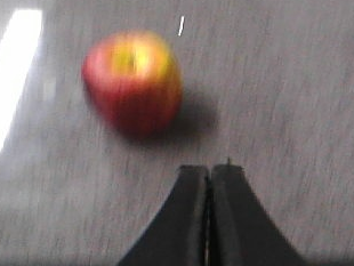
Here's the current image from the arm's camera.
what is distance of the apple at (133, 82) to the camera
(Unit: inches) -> 15.6 in
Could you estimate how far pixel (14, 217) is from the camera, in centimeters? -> 38.0 cm
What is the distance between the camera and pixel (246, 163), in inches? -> 15.8 in
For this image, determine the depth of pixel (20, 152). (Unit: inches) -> 16.5 in
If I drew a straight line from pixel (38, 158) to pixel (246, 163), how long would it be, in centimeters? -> 14.8 cm
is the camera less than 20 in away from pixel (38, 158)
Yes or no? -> Yes
